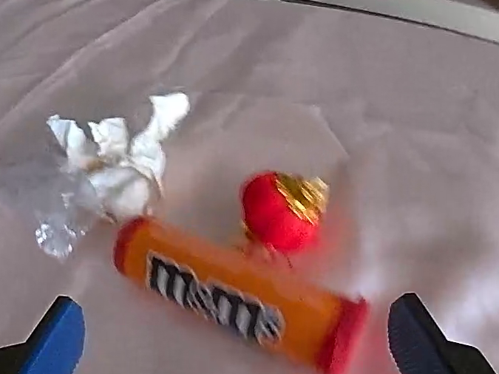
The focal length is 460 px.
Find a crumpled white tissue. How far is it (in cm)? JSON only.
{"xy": [122, 156], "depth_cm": 21.6}
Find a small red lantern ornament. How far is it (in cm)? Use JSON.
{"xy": [281, 211], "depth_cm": 17.6}
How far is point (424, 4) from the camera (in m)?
1.19
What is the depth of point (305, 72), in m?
0.30
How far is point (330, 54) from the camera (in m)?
0.32
